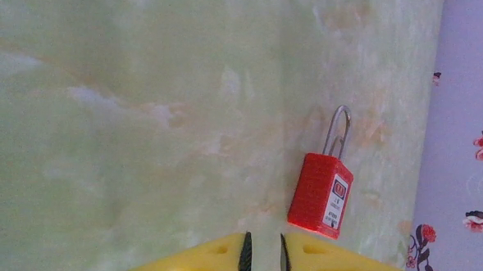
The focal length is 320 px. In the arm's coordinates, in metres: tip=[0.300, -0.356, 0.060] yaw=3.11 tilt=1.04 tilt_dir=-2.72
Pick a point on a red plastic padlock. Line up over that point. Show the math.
Red plastic padlock: at (321, 193)
Going straight down, the gripper lands at: (169, 200)
Gap right in the image ≈ 0.094 m
Gap up in the image ≈ -0.019 m, after correcting for the viewing angle (in raw pixels, the point is above the landing spot)
Image right, in the arm's axes = (cos(yaw), sin(yaw)) = (cos(3.11), sin(3.11)) = (-1.000, 0.032)
Image up, in the arm's axes = (-sin(yaw), cos(yaw)) = (-0.032, -1.000)
Move = gap right × image right + gap up × image up = 0.094 × (-1.000, 0.032) + (-0.019) × (-0.032, -1.000) = (-0.093, 0.022) m
New position = tip + move = (0.300, -0.356) + (-0.093, 0.022) = (0.207, -0.334) m
Length of the move = √((-0.093)² + 0.022²) = 0.096 m
Lined up already (within 0.02 m)? 0.096 ≥ 0.02, so no
